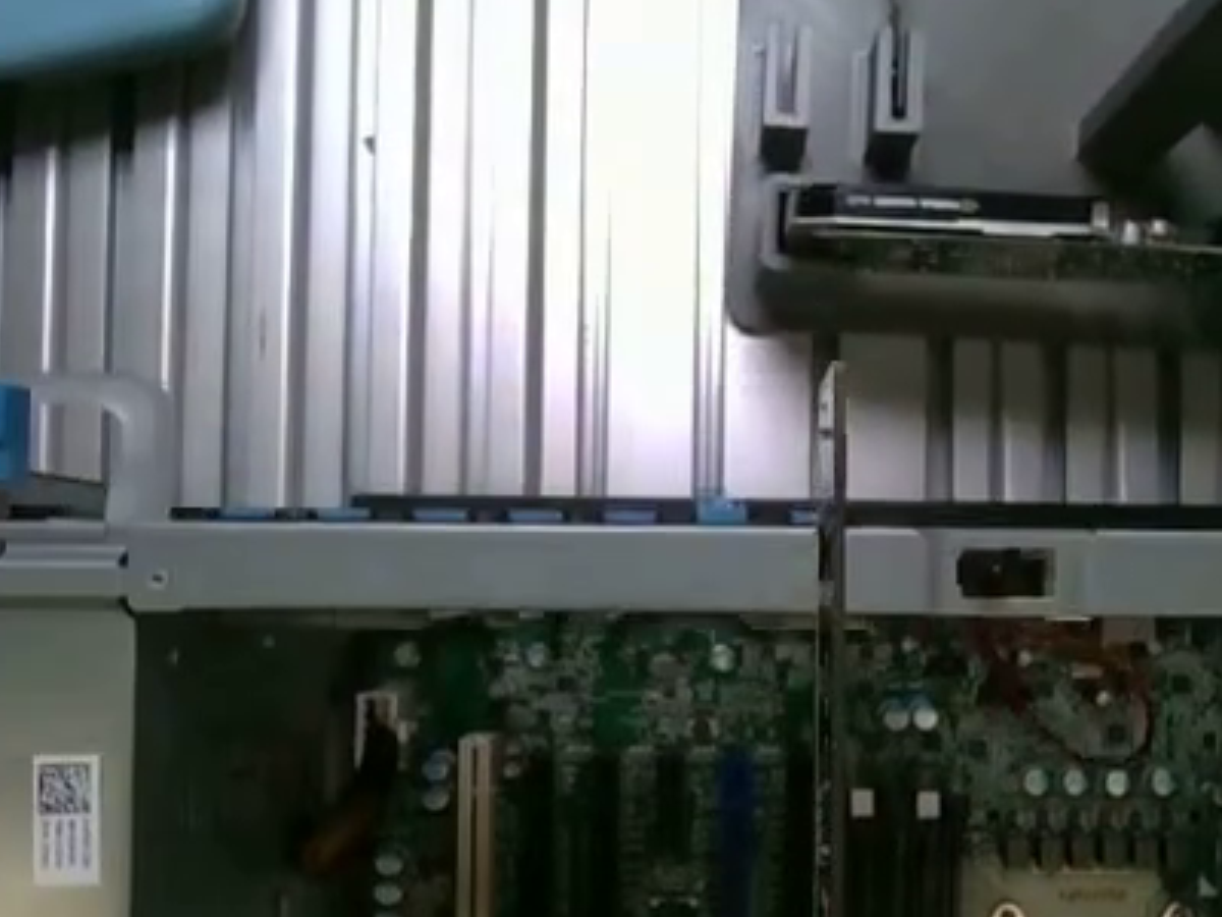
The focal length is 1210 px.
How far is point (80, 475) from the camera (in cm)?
39.9
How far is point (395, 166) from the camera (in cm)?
40.9
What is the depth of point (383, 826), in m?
0.383
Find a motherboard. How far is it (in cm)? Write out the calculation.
Location: (594, 891)
Edges: (366, 872), (1216, 878)
Span in pixels = √((1216 - 366)² + (878 - 872)²) = 850 px
True span ≈ 27.4 cm
Depth = focal length × true span / span in pixels = 1210 × 27.4 / 850 = 39.0 cm
